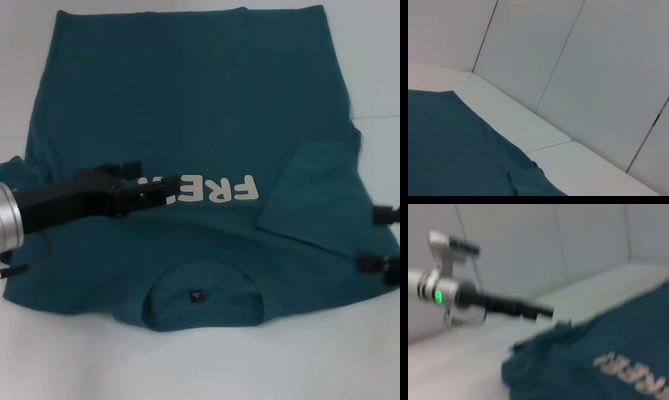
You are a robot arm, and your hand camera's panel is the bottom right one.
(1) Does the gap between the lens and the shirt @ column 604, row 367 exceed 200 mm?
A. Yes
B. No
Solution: A
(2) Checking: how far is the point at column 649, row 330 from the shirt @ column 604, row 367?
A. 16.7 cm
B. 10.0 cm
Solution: A
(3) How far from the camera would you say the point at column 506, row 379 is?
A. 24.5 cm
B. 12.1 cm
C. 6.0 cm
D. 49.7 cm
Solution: D
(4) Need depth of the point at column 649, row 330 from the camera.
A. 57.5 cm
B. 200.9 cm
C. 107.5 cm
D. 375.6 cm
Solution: A
